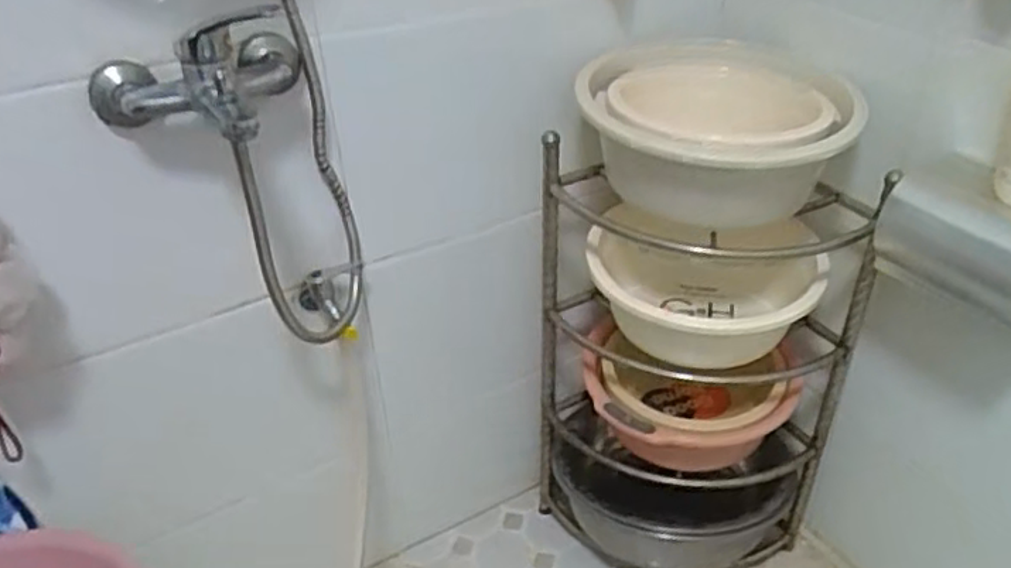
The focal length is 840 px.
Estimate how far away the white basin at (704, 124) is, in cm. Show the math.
Opposite edges: (581, 69), (841, 154)
Physical span ≈ 34.3 cm
Span in the image = √((841 - 581)² + (154 - 69)²) = 274 px
Depth = focal length · physical span / span in the image = 840 · 34.3 / 274 = 105.2 cm
